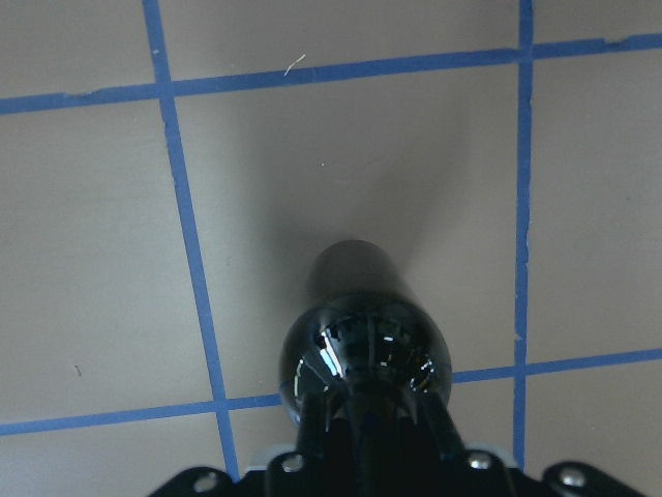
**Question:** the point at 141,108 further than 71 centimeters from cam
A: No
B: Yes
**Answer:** A

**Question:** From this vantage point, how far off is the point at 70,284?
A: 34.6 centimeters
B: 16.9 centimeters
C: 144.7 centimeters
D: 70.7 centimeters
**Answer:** A

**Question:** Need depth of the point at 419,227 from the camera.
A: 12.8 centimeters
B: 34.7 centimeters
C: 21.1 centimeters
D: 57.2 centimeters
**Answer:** B

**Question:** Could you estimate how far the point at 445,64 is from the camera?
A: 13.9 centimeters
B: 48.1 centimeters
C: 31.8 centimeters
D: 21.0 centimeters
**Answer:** C

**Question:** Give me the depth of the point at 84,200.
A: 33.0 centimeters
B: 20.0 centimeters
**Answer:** A

